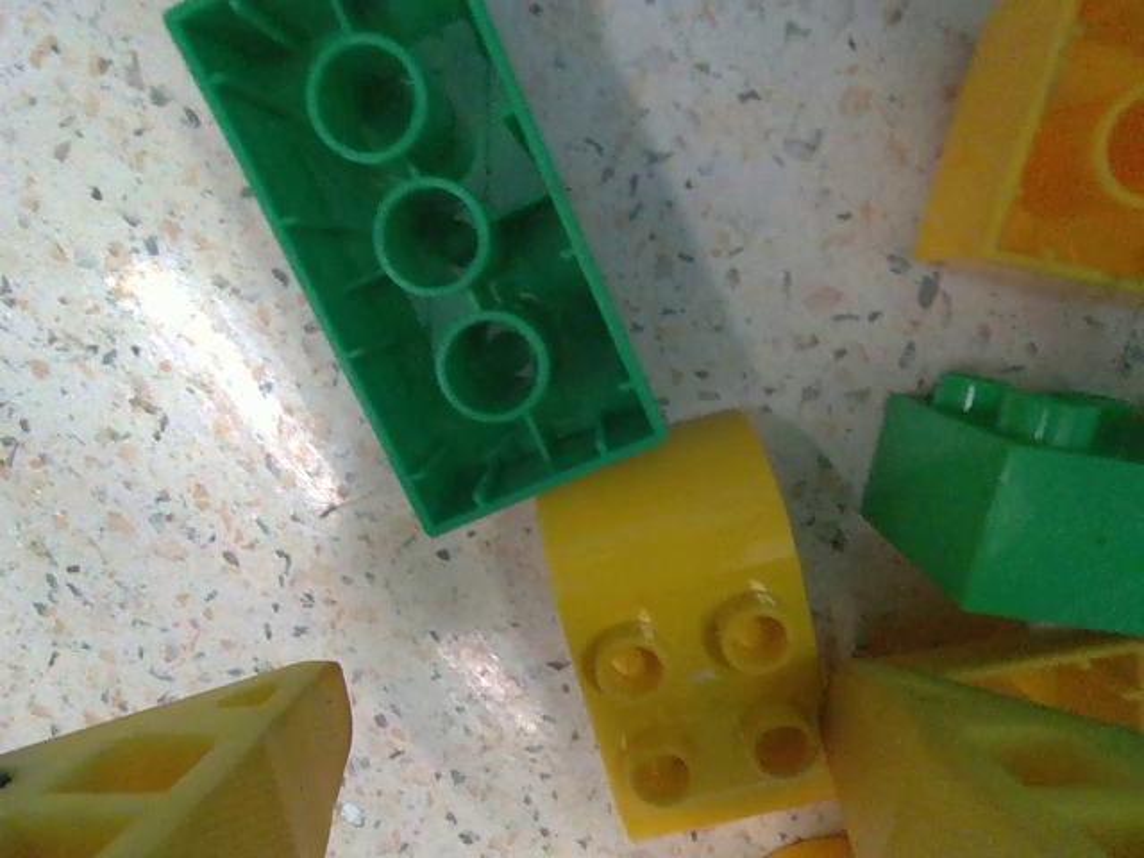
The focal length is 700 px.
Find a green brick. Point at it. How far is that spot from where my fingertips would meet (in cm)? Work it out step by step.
Where the fingertips would meet: pixel (585, 696), depth: about 9.3 cm
Green brick: pixel (438, 236), depth: about 8.8 cm
Ahead = object depth - fingertip depth = 8.8 - 9.3 = -0.5 cm
Right of the fingertips: about -1.8 cm
Down from the fingertips: about -6.0 cm
Distance = sqrt(ahead^2 + right^2 + down^2) = sqrt((-0.5)^2 + (-1.8)^2 + (-6.0)^2) = 6.3 cm
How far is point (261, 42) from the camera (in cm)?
8.0
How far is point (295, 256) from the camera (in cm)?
7.7
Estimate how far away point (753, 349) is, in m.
0.102
